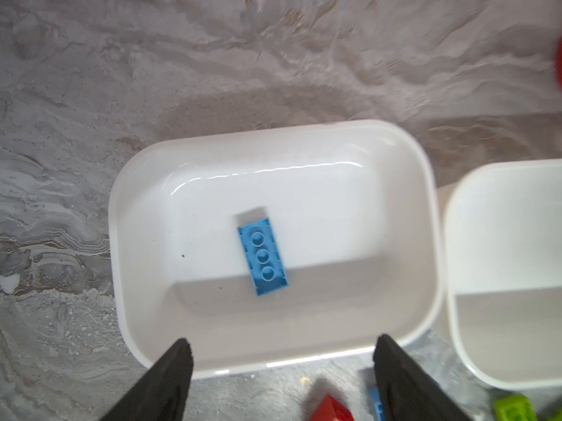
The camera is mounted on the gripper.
Side to side, the width of the blue lego brick @ (257, 237) is about 30 millimetres.
Relative to the camera, the blue lego brick @ (257, 237) sits at a depth of 229 millimetres.
